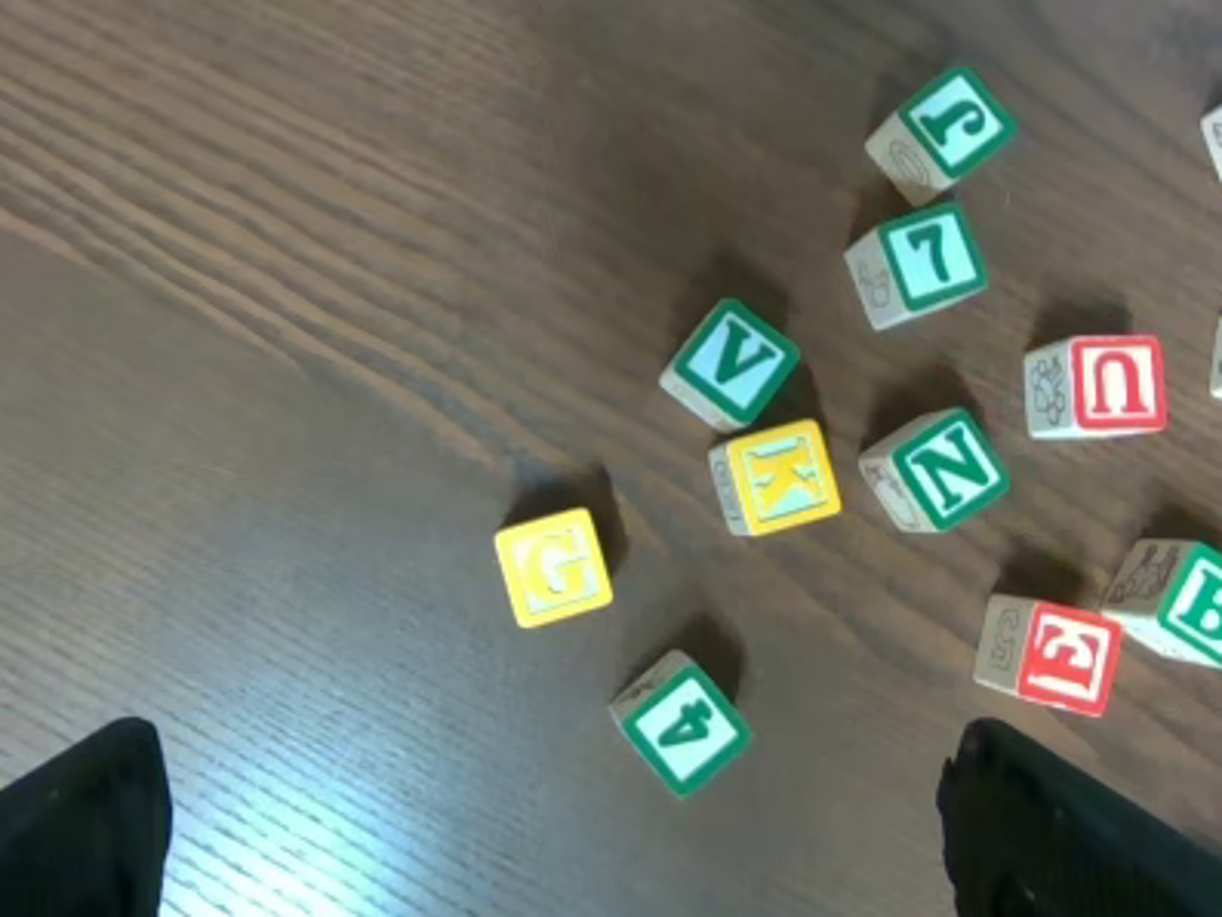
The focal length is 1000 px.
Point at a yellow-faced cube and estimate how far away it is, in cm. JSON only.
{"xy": [552, 567], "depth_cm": 30.3}
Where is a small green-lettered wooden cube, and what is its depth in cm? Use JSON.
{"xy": [675, 715], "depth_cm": 30.1}
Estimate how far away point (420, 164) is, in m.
0.34
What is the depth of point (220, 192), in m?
0.34
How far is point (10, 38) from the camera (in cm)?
34.4
